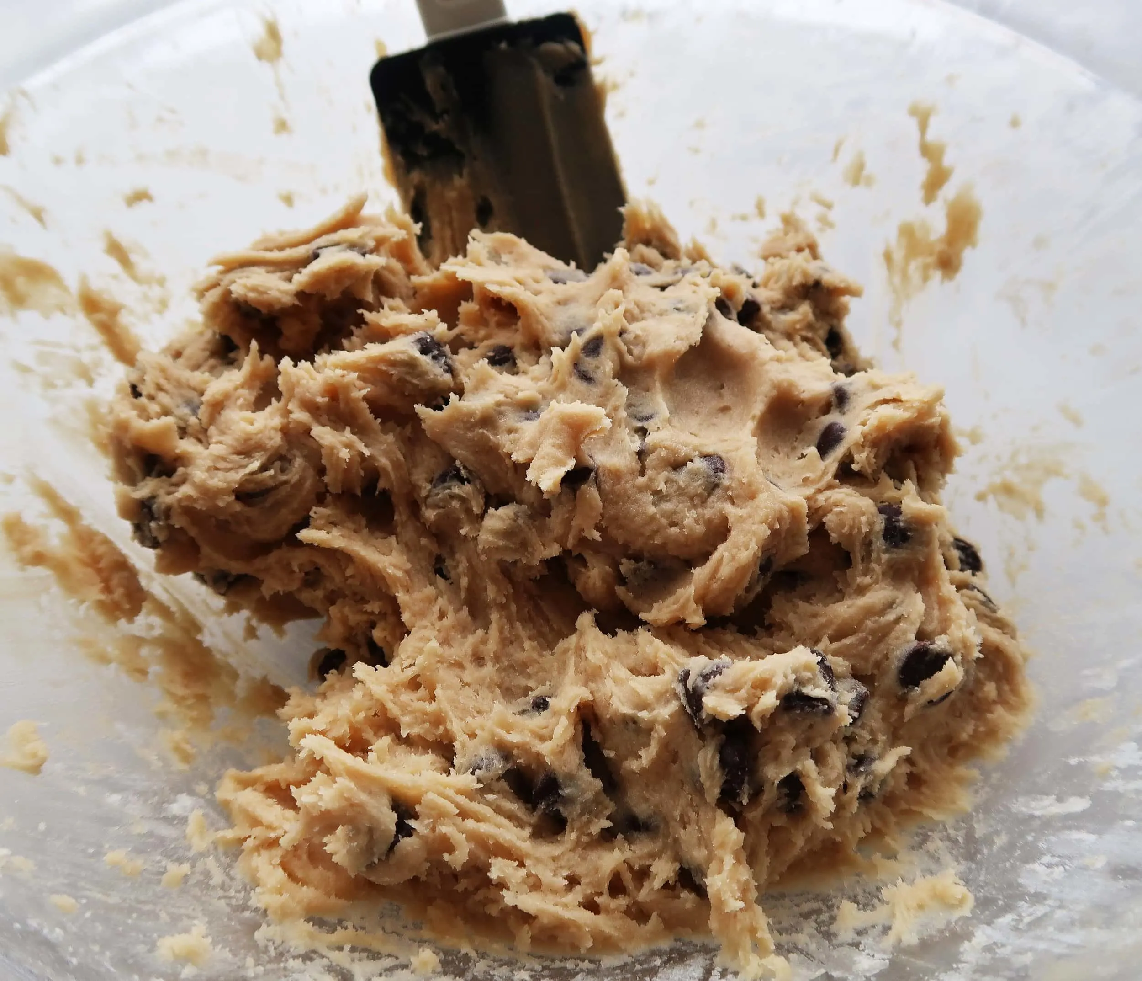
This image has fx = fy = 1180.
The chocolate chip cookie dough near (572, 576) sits 25cm from the camera.
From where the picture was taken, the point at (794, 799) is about 22cm away.
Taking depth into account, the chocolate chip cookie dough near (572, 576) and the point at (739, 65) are 16cm apart.
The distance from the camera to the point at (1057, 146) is 29cm.
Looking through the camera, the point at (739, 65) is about 32cm away.
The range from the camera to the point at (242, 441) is 25cm.
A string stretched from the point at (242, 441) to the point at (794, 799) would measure 13cm.
